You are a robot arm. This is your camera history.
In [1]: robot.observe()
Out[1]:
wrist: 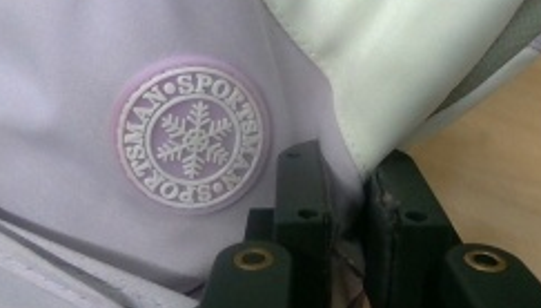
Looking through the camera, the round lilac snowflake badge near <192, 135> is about 3.5 inches away.
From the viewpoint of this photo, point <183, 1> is 3.4 inches away.
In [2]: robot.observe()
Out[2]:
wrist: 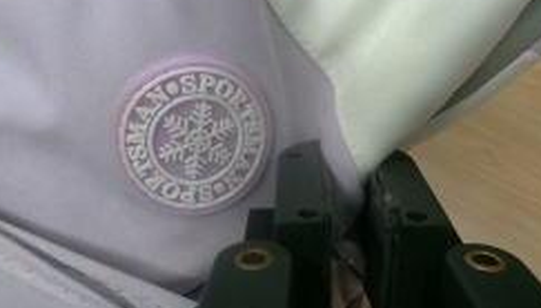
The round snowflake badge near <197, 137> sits 3.6 inches from the camera.
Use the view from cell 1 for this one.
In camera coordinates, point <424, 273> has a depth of 3.0 inches.
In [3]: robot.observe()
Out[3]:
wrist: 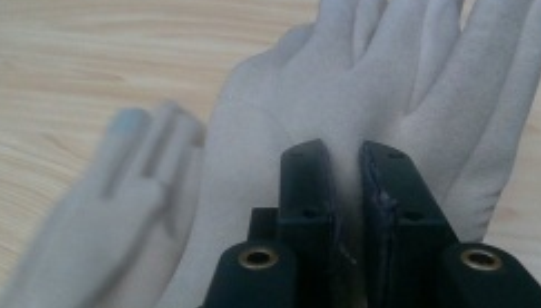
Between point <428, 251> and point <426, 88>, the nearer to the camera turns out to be point <428, 251>.
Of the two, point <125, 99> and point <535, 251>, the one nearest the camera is point <535, 251>.
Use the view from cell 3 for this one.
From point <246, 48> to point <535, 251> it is 8.7 inches.
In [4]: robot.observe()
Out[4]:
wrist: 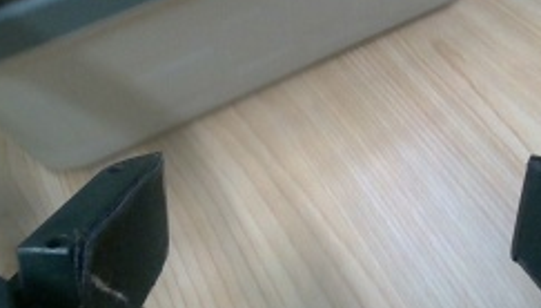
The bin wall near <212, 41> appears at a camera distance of 8.0 inches.
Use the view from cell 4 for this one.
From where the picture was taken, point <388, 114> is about 8.7 inches away.
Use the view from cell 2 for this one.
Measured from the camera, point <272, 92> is 3.6 inches away.
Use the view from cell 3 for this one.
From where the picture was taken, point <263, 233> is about 3.3 inches away.
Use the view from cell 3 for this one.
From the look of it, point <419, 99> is 4.6 inches from the camera.
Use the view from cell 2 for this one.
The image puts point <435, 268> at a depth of 3.0 inches.
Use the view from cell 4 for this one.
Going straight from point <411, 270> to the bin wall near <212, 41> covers 4.7 inches.
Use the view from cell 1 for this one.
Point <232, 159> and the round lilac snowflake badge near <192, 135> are 0.3 inches apart.
